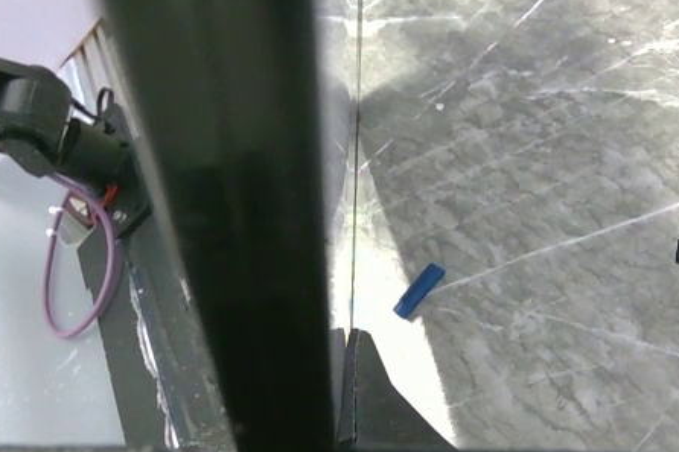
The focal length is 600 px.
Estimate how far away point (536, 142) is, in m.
0.385
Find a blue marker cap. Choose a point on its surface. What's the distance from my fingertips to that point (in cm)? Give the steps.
Where the fingertips would meet: at (339, 345), depth ≈ 14.9 cm
Blue marker cap: at (419, 289), depth ≈ 39.2 cm
Forward = object depth − fingertip depth = 39.2 − 14.9 = 24.3 cm
Right of the fingertips ≈ 4.4 cm
Down from the fingertips ≈ -0.6 cm
Total distance = √(forward² + right² + down²) = √(24.3² + 4.4² + (-0.6)²) = 24.7 cm
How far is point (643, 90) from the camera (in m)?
0.356
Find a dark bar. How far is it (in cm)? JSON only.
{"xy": [219, 213], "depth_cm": 4.9}
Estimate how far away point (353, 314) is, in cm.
42.0
